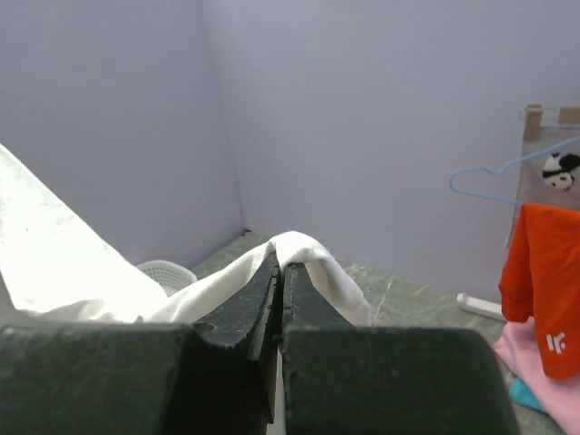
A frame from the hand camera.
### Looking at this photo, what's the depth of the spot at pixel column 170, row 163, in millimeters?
about 1032 mm

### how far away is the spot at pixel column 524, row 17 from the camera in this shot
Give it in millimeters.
about 567 mm

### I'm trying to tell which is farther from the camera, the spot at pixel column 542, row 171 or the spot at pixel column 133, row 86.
the spot at pixel column 133, row 86

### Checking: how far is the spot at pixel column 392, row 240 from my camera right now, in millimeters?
about 935 mm

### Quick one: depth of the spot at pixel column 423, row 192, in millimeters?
about 818 mm

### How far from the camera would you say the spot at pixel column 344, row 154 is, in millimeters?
about 910 mm

